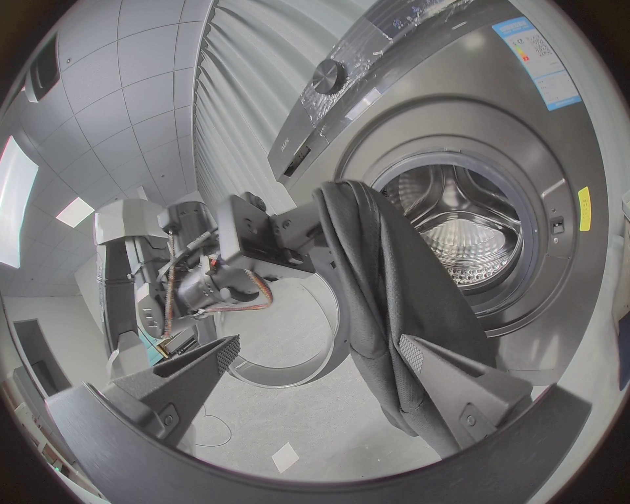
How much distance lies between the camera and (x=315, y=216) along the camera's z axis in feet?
0.394

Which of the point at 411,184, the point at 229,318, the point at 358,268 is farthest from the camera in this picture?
the point at 411,184

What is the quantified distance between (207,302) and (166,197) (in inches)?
176.85

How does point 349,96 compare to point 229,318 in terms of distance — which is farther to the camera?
point 229,318

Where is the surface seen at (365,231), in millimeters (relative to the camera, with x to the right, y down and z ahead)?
(31, -13, 103)

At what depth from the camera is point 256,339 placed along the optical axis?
0.384 meters

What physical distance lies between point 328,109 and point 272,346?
51.8cm

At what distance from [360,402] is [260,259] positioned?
26.78 inches

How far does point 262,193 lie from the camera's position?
1526 millimetres

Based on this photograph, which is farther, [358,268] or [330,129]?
[330,129]

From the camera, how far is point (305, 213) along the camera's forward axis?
122 mm

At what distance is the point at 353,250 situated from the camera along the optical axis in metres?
0.096

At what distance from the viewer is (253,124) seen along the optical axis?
1.086 metres

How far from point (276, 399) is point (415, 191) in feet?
3.526

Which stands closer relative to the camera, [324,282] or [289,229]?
[289,229]

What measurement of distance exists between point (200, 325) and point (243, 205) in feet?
1.293

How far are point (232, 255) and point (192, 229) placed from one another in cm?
11.0

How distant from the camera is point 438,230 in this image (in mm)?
491

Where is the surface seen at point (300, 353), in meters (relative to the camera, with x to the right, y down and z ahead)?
(-0.039, 0.262, 0.400)

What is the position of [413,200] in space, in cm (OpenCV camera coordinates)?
(32.4, -16.9, 50.8)

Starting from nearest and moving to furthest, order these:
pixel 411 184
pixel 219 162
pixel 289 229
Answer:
pixel 289 229
pixel 411 184
pixel 219 162

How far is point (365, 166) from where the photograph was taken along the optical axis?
0.898 feet

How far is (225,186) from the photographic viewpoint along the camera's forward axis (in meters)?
2.157
